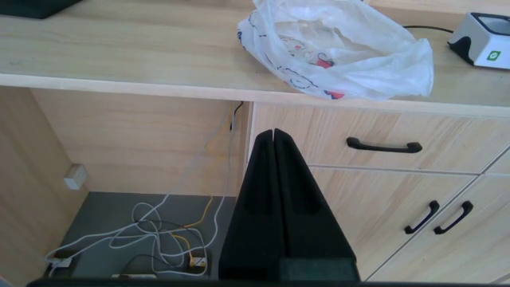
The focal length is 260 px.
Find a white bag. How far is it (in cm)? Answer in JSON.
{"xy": [328, 44], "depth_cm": 49.1}
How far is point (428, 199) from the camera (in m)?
0.550
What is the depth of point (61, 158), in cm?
103.8
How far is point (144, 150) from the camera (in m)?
1.066
